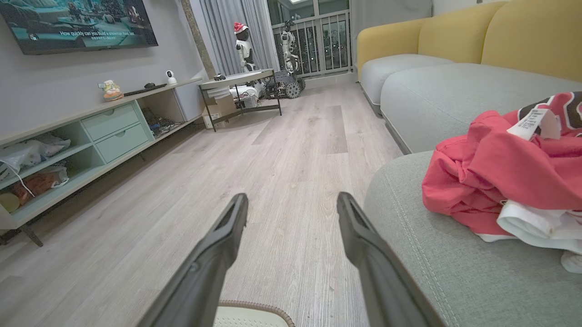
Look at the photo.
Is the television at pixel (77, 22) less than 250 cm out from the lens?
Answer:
yes
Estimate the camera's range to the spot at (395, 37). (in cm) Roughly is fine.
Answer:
~242 cm
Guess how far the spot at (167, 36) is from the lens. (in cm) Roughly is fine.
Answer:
~246 cm
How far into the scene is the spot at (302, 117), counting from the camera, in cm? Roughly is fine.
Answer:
~221 cm
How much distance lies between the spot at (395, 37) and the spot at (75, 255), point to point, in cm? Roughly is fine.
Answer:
~310 cm
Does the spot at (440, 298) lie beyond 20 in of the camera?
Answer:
no
